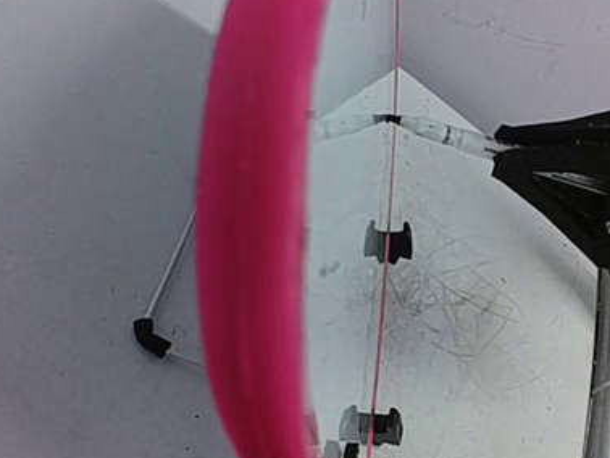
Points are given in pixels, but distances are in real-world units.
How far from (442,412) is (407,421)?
0.034 metres

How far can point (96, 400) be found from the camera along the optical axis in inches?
10.60

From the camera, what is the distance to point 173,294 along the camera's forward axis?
0.332 m

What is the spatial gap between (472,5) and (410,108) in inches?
6.24

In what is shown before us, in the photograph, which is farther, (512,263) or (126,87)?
(512,263)

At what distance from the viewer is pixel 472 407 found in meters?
0.389

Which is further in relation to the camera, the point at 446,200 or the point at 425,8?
the point at 425,8

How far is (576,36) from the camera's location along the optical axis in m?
0.576

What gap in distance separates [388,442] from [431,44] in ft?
1.707

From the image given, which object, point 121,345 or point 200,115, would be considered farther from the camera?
point 200,115

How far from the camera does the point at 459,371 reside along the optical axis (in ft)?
1.331

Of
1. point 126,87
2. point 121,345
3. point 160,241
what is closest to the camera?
point 121,345

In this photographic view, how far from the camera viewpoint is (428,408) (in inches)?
14.57

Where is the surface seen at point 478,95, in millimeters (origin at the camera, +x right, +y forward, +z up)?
(227, 679, 173)

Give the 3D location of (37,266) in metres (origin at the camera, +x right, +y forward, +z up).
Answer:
(-0.157, 0.297, -0.024)

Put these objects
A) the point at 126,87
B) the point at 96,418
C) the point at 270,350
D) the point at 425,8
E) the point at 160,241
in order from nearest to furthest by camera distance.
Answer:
the point at 270,350, the point at 96,418, the point at 160,241, the point at 126,87, the point at 425,8

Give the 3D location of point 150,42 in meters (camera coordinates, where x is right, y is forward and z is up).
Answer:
(-0.142, 0.469, 0.169)

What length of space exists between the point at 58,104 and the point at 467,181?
414 mm

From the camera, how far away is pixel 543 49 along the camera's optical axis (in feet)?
1.988

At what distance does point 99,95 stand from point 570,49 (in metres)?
0.531

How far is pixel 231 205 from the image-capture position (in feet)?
0.139

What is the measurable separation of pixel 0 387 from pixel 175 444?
3.83 inches

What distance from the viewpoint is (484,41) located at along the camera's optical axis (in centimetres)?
63.6
